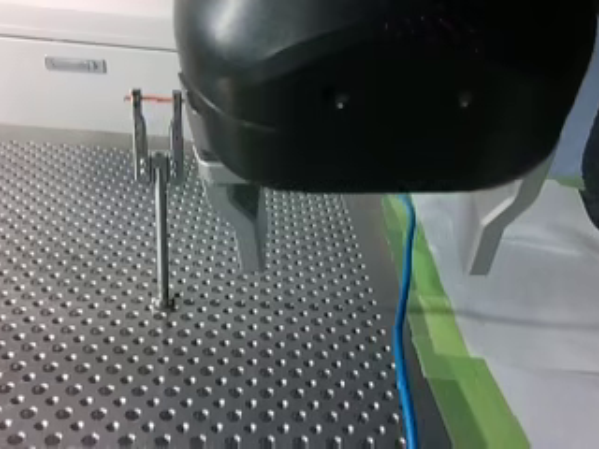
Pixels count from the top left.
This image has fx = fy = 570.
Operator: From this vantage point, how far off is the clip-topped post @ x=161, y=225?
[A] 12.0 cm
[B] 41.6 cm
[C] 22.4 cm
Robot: B
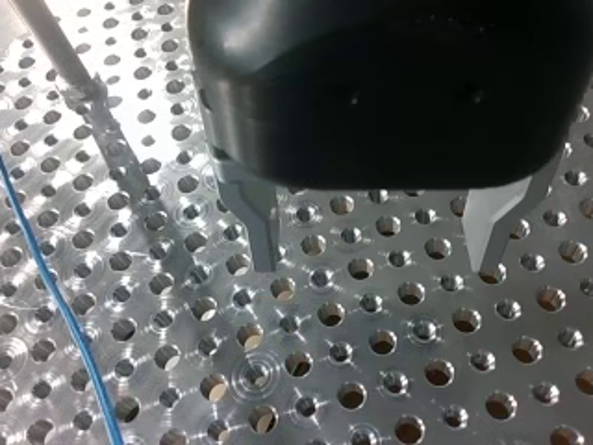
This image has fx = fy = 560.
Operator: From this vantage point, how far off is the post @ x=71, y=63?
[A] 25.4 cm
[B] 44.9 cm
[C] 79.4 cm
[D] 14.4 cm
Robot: A
